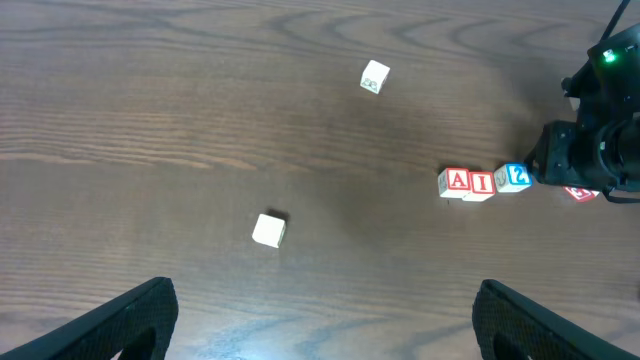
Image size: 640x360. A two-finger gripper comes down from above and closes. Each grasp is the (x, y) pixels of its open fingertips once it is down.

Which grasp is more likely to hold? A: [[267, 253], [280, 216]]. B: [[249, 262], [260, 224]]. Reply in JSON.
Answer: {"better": "A", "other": "finger_hits_object"}

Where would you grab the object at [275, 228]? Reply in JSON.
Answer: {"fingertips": [[251, 227], [291, 239]]}

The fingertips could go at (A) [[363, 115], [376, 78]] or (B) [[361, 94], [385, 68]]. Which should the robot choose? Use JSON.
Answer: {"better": "B", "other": "finger_hits_object"}

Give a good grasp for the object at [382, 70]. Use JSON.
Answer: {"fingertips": [[358, 73], [389, 89]]}

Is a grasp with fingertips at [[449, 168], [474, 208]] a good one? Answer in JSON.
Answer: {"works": true}

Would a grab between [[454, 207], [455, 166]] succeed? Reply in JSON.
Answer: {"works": true}

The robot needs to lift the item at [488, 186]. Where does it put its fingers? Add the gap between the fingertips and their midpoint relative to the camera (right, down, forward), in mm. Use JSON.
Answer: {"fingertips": [[455, 211], [459, 164]], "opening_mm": 68, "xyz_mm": [179, 9, 430]}

